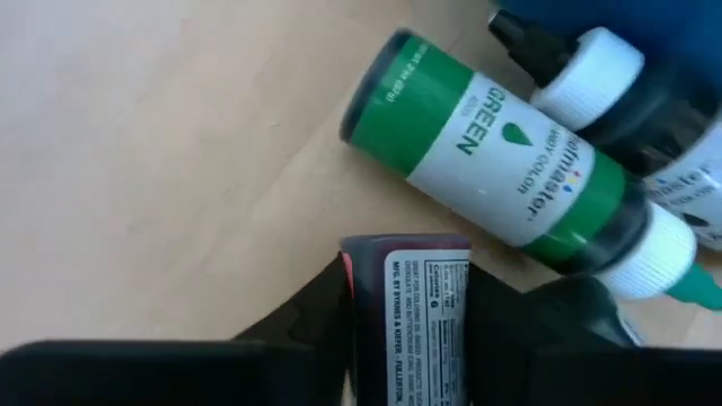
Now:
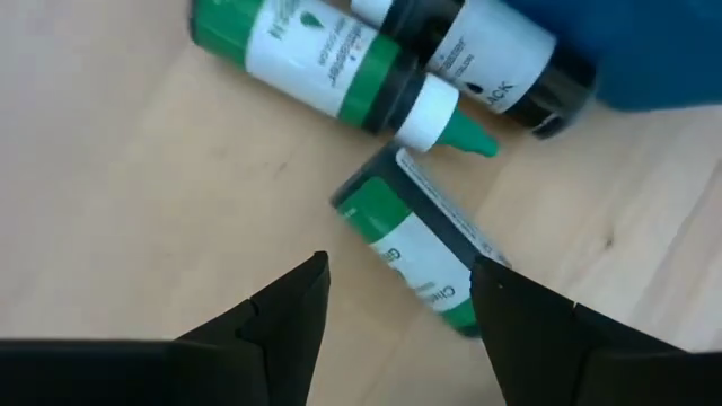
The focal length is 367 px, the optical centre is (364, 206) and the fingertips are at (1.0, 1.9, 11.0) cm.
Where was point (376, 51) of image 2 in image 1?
[597, 180]
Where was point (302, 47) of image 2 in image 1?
[499, 168]
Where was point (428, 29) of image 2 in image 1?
[644, 144]
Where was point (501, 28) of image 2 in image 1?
out of view
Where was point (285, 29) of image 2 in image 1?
[477, 142]
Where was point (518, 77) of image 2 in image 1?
out of view
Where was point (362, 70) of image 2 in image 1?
[578, 206]
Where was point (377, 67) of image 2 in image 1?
[600, 203]
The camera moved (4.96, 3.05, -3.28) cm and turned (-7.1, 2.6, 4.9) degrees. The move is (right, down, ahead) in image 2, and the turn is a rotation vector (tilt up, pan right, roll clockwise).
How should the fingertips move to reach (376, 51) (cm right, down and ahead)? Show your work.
In image 1: (597, 180)
Lens distortion: small
With the camera's turn undone = (597, 180) rotated by (7.1, -2.6, -4.9) degrees = (574, 116)
Parallax in x = 574 - 376 = 198 px
Pixels from centre = 574 - 364 = 210 px
Depth = (focal length × move right - pixels from centre × move ahead) / parallax = (367 × 4.96 - 210 × (-3.28)) / 198 = (1820.32 - (-688.8)) / 198 = 2509.12 / 198 = 12.7 cm
Right of the camera = (x - centre x) × depth / focal length = (376 - 364) × 12.7 / 367 = 0.4 cm
Down from the camera = (y - centre y) × depth / focal length = (51 - 206) × 12.7 / 367 = -5.4 cm
From the fingertips = (right, down, depth) - fingertips = (0.4, -5.4, 12.7) - (1.0, 1.9, 11.0) = (-0.6, -7.3, 1.7) cm
Between the fingers? no
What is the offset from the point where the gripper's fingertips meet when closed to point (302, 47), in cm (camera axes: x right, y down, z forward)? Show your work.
In image 1: (499, 168)
Lens distortion: small
With the camera's turn undone = (499, 168) rotated by (7.1, -2.6, -4.9) degrees = (478, 111)
Parallax in x = 478 - 302 = 176 px
Pixels from centre = 478 - 364 = 114 px
Depth = (focal length × move right - pixels from centre × move ahead) / parallax = (367 × 4.96 - 114 × (-3.28)) / 176 = (1820.32 - (-373.92)) / 176 = 2194.24 / 176 = 12.5 cm
Right of the camera = (x - centre x) × depth / focal length = (302 - 364) × 12.5 / 367 = -2.1 cm
Down from the camera = (y - centre y) × depth / focal length = (47 - 206) × 12.5 / 367 = -5.4 cm
From the fingertips = (right, down, depth) - fingertips = (-2.1, -5.4, 12.5) - (1.0, 1.9, 11.0) = (-3.1, -7.3, 1.5) cm
Between the fingers? no
